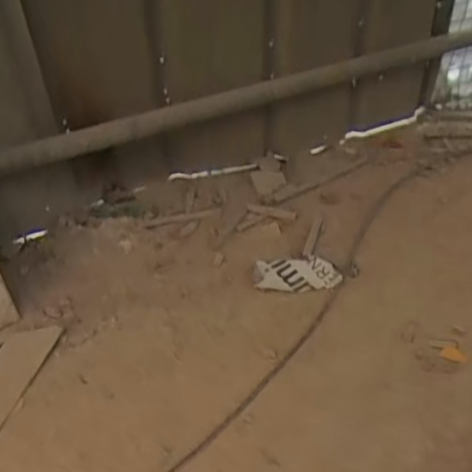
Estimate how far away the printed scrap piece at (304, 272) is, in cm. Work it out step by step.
Opposite edges: (255, 280), (342, 274)
True size ≈ 18.1 cm
Size in the image = sqrt((342 - 255)^2 + (280 - 274)^2) = 87 px
Focal length ≈ 590 px
Depth = focal length * true size / size in the image = 590 * 18.1 / 87 = 122.7 cm
